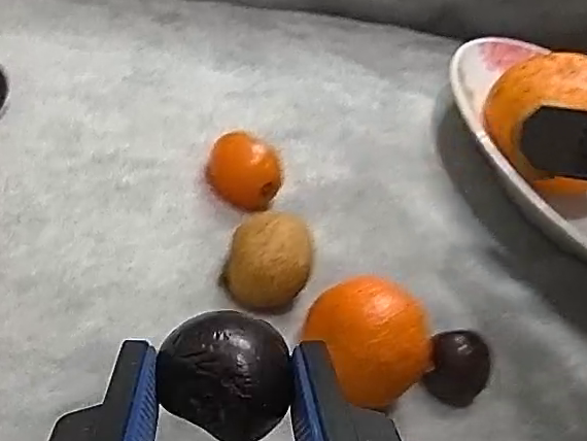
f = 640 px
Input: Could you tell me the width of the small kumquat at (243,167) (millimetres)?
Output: 27
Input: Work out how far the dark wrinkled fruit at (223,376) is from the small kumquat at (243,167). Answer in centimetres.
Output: 11.1
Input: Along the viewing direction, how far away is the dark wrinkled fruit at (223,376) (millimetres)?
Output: 111
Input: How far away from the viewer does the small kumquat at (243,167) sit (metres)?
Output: 0.214
